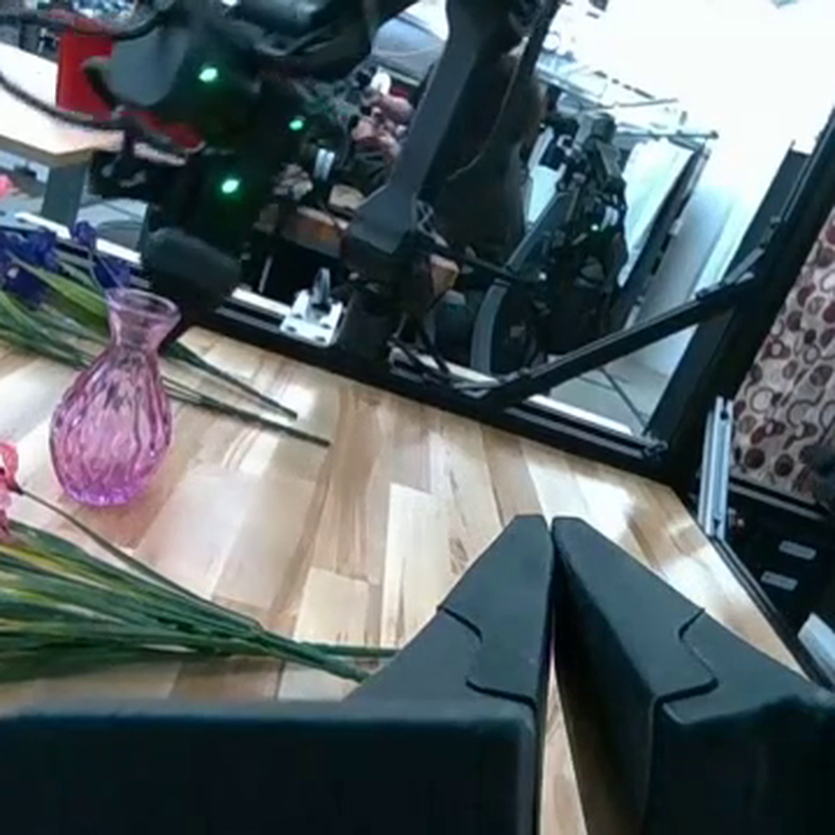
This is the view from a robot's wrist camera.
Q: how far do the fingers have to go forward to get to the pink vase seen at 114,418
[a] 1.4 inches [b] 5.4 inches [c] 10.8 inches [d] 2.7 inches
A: c
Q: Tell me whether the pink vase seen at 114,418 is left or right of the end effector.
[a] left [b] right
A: a
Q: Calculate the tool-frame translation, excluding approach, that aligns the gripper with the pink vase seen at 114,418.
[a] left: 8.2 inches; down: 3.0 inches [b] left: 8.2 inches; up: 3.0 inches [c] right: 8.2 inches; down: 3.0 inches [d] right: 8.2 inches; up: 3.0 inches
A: a
